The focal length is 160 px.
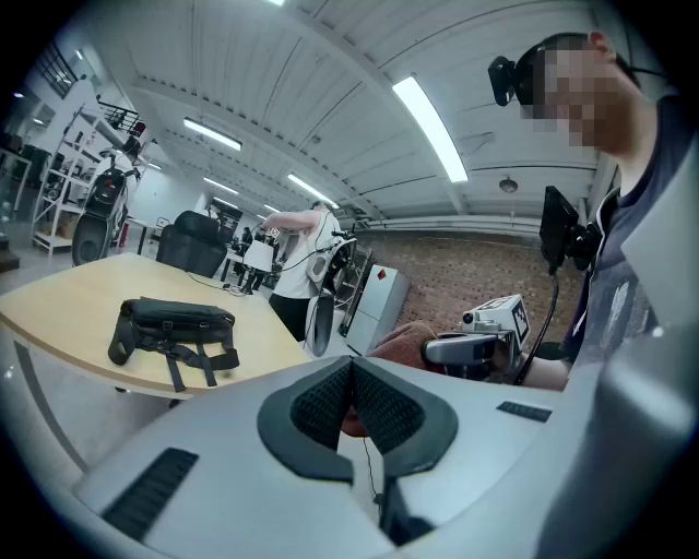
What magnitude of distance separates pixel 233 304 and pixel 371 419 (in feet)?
2.999

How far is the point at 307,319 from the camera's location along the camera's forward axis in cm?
105.3

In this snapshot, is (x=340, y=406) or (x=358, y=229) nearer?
(x=340, y=406)

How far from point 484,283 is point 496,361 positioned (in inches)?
102.47

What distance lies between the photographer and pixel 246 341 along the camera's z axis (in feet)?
1.694

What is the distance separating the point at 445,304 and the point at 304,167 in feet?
10.843

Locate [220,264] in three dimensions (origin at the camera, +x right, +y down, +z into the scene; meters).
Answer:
(-0.947, -0.100, 1.016)

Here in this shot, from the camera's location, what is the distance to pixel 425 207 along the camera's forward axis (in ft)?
9.254

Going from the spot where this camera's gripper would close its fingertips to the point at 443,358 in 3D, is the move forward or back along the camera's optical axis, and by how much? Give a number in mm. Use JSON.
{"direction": "forward", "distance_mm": 44}

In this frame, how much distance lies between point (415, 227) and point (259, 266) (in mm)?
2811

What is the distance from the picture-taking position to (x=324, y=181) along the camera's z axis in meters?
2.782

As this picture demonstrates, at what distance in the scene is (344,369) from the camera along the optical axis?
95mm

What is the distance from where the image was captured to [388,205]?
3.280m

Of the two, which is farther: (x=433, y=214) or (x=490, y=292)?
(x=433, y=214)

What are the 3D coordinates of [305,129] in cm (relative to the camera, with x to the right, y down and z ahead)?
(-64.6, -213.9, 184.0)

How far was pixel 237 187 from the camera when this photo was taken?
4.238 metres

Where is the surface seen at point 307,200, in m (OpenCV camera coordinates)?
(-1.237, -2.256, 4.411)

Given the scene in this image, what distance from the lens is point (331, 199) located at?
3154mm

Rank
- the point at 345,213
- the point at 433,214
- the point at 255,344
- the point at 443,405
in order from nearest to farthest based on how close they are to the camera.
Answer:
1. the point at 443,405
2. the point at 255,344
3. the point at 433,214
4. the point at 345,213

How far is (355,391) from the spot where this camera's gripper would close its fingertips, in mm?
26

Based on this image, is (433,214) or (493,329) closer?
(493,329)

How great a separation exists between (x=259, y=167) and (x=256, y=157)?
15.30 inches

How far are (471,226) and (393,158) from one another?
1515 millimetres

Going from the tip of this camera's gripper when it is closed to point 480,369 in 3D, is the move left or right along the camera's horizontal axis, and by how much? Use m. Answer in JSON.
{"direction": "right", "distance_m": 0.157}

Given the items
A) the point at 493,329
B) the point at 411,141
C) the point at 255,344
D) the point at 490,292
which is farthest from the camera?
the point at 490,292

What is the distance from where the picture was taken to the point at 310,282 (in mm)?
1050

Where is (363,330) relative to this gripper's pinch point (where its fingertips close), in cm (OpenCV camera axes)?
(20.8, 83.1, 262.7)
